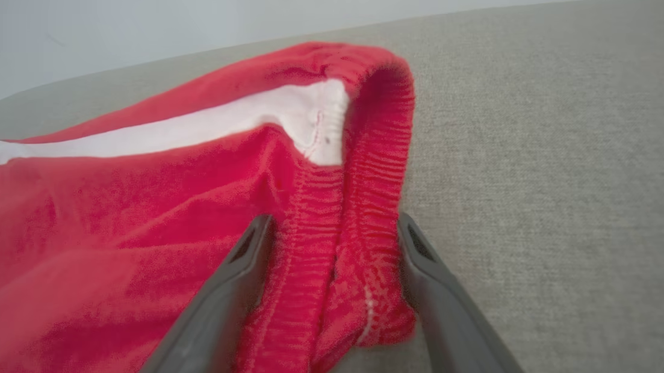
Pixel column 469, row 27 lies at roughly 21.5cm from the camera.
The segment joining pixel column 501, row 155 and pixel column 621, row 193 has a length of 4.2cm.
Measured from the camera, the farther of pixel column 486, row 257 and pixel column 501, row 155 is pixel column 501, row 155.
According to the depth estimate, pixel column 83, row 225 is 13.9cm from the camera.
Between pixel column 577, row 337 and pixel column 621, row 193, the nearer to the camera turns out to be pixel column 577, row 337.
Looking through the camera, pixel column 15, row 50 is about 58.2cm away.
